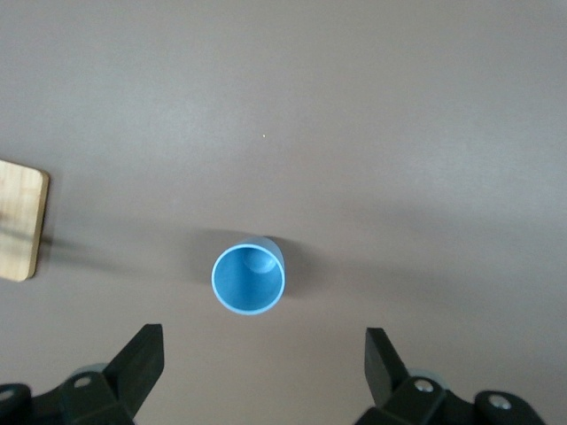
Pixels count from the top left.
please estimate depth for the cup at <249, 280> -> about 0.448 metres
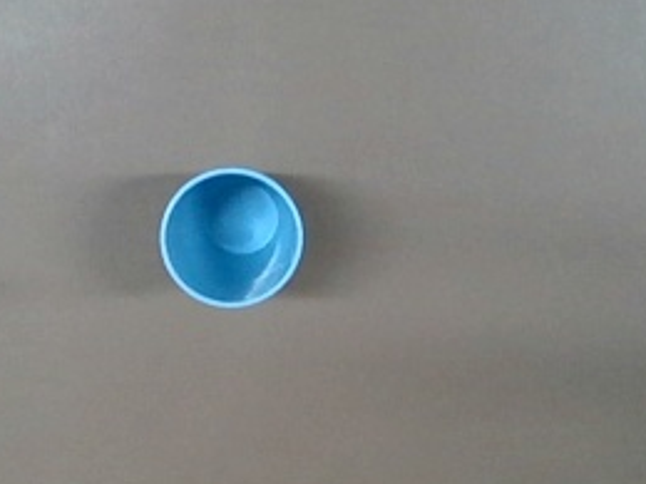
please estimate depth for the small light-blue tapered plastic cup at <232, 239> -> about 0.632 metres
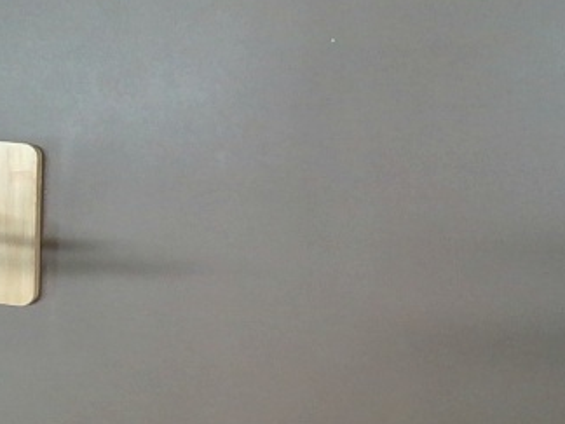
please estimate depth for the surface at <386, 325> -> about 0.657 metres
